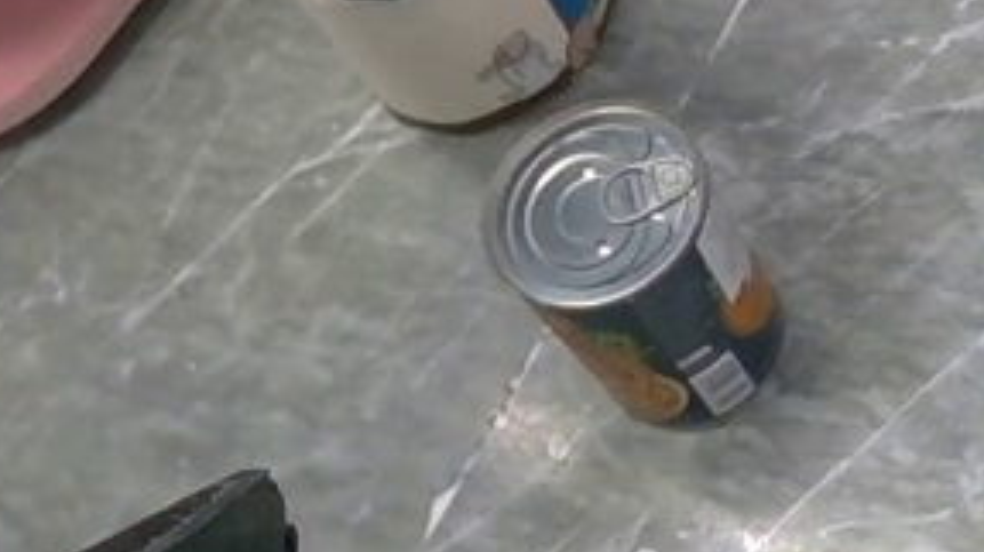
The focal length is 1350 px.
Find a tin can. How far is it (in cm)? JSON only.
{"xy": [612, 234], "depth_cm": 41.8}
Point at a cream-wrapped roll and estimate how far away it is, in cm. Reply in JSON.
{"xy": [450, 53], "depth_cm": 54.0}
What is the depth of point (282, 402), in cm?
56.3
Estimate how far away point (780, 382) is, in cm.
49.8
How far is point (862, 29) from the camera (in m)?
0.552
